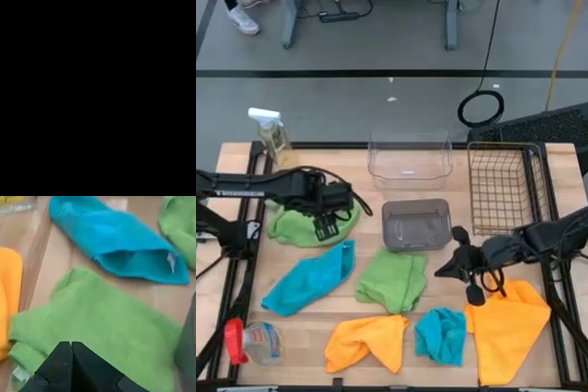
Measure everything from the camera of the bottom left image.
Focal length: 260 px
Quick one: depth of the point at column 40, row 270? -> 38.0 cm
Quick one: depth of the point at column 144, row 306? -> 32.3 cm
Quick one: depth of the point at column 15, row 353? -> 22.8 cm
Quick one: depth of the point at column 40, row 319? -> 25.7 cm
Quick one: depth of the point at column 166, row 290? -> 36.8 cm
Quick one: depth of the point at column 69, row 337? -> 26.6 cm
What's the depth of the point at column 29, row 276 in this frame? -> 36.9 cm
